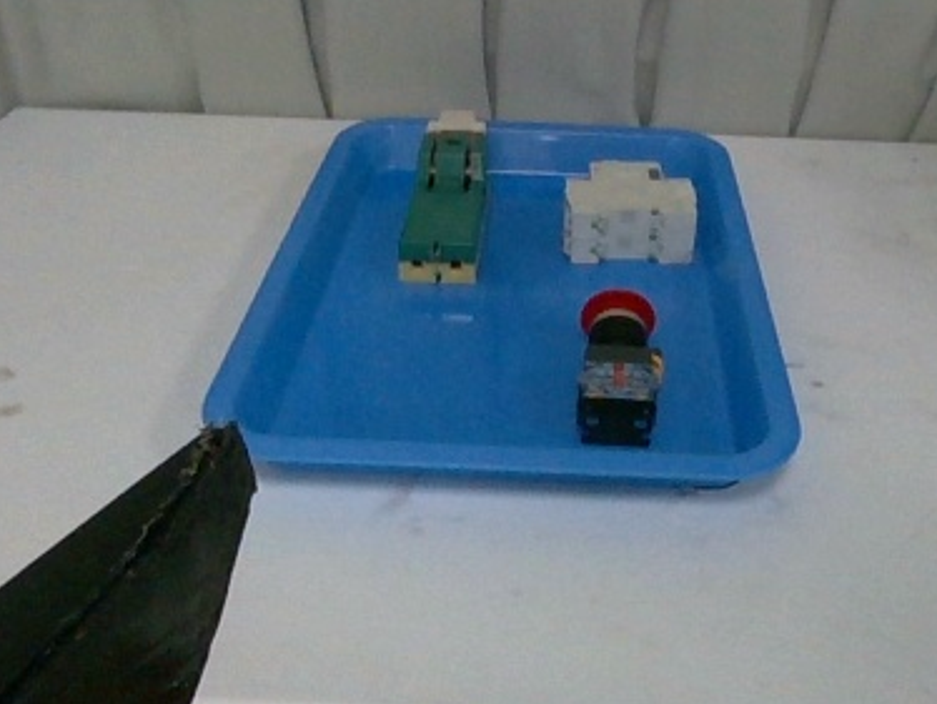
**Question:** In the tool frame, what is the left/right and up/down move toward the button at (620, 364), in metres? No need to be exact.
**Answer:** 0.02 m to the right, then 0.22 m down

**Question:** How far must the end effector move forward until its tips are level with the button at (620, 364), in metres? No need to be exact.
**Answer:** about 0.29 m

